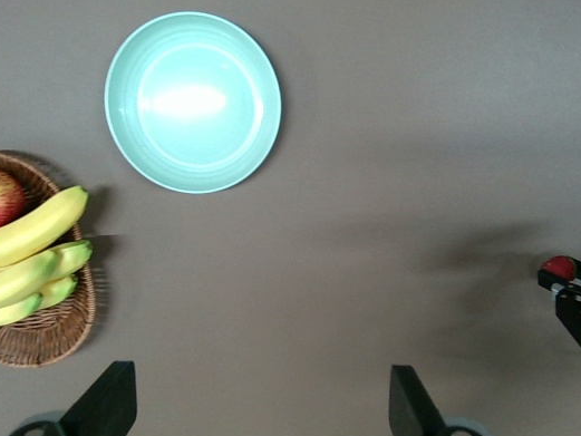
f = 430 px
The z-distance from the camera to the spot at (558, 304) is 45.4 centimeters.
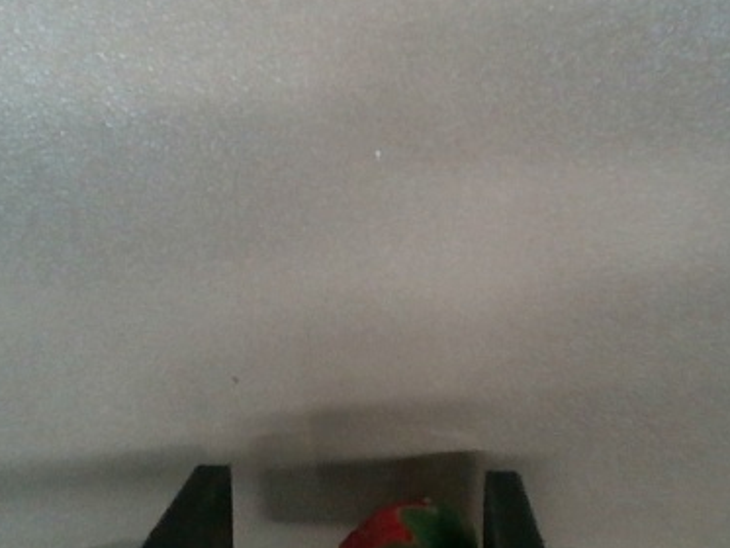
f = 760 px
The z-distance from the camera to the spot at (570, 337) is 15.3 centimeters.
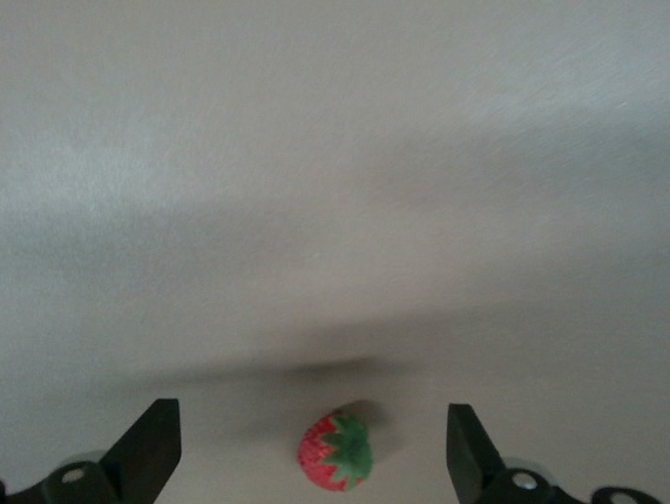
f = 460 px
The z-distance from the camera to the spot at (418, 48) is 18.1 centimeters.
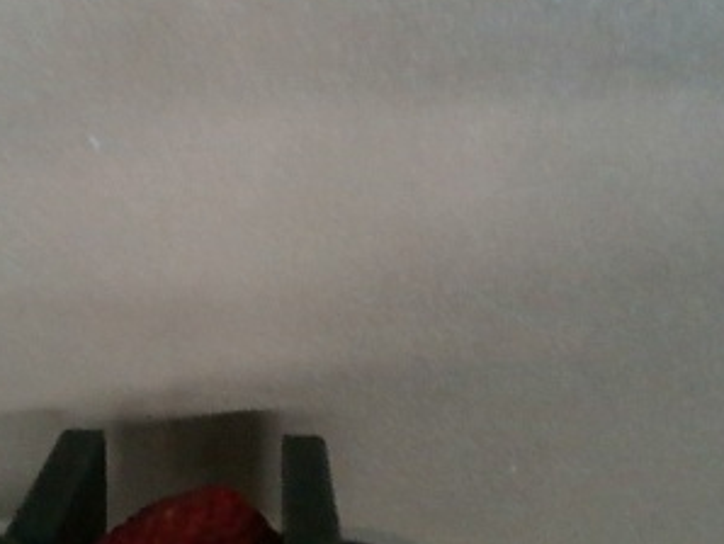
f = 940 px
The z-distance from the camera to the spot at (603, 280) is 16.9 centimeters.
